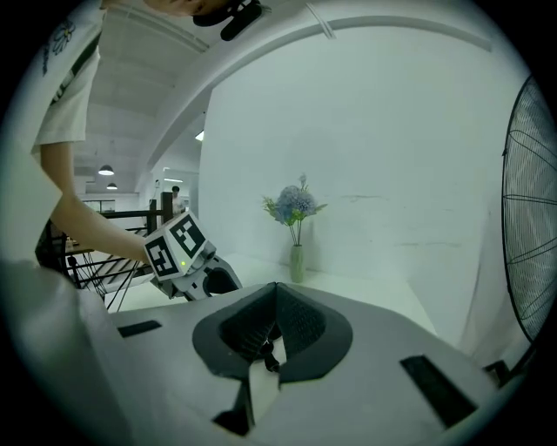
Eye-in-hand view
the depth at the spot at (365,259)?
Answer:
397 millimeters.
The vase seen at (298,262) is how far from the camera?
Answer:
408 millimeters.
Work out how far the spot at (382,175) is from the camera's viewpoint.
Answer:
352 millimeters.
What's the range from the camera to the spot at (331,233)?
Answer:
453 millimeters.
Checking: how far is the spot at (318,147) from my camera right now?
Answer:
449 millimeters.
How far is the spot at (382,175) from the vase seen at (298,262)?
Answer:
398 millimeters.
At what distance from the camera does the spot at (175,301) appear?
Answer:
272 millimeters.
